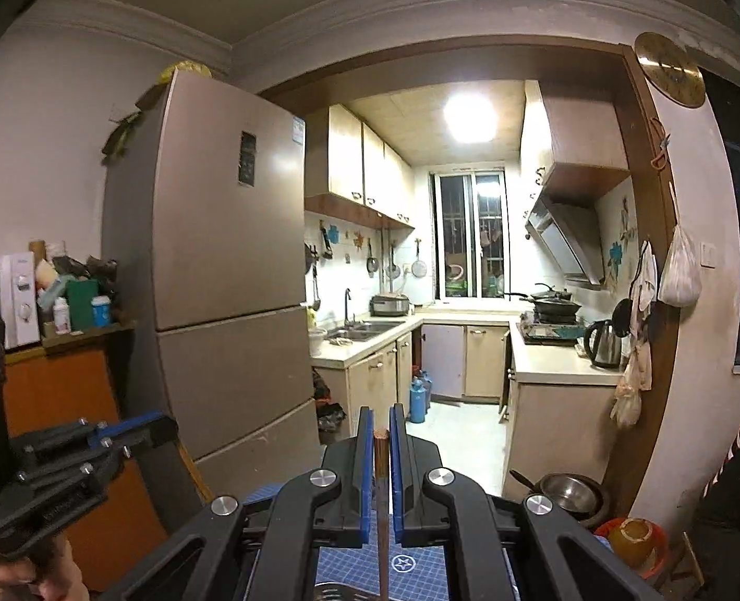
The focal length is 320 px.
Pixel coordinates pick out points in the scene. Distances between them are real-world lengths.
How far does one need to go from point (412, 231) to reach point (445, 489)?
10.847 feet

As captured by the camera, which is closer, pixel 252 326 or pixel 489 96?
pixel 252 326

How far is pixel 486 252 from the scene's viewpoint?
123.78 inches

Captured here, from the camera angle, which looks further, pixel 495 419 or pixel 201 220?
pixel 495 419

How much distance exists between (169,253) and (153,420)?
634 mm

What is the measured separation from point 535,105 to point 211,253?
1.57m

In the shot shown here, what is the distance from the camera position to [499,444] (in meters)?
1.99

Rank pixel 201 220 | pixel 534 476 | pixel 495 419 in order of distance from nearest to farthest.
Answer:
1. pixel 201 220
2. pixel 534 476
3. pixel 495 419

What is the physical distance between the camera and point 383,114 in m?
2.01

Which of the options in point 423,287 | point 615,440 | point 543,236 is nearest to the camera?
point 615,440

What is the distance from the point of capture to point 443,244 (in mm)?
3284

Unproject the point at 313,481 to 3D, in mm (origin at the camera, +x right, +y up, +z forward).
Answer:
(-15, -45, 71)

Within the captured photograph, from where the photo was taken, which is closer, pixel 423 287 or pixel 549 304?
pixel 549 304

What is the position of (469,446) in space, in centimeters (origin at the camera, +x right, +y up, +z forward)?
(70.3, -102.2, 201.9)

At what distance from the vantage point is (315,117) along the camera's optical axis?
168.9 cm

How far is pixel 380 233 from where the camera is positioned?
3.30m

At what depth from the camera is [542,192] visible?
5.071ft

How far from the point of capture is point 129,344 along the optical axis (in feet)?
2.47

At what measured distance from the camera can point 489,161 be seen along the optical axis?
291.3 centimetres

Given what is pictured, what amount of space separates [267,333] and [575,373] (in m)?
1.20

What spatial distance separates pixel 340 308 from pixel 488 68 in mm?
2023

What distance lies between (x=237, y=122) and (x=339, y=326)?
1850 mm

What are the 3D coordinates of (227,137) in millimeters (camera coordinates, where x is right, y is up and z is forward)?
(-400, 467, 762)
